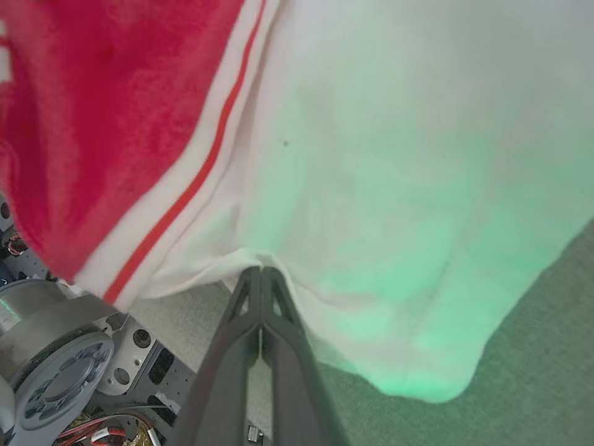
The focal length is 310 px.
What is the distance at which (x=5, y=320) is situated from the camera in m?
0.27

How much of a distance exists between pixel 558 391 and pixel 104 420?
50.0 centimetres

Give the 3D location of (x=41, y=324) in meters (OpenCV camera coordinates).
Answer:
(-0.263, 0.105, 0.281)

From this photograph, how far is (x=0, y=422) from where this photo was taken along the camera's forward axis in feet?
0.61

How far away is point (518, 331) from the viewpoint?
97 mm

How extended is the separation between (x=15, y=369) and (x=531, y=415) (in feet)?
1.24

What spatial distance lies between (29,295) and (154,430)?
0.24m

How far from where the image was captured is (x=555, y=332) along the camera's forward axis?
0.310ft

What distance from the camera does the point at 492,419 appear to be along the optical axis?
0.341ft

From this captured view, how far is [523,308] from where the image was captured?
9.5 cm

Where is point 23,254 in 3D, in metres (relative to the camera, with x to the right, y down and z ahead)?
(-0.416, 0.049, 0.412)

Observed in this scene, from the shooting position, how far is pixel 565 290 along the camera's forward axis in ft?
0.30

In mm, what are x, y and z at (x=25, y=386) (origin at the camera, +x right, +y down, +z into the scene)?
(-259, 158, 257)

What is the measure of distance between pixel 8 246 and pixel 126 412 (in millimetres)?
312

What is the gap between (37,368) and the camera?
0.863 feet

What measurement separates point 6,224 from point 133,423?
33.1 centimetres

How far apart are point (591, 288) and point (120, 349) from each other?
44.1 cm

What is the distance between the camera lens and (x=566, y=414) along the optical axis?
96 mm
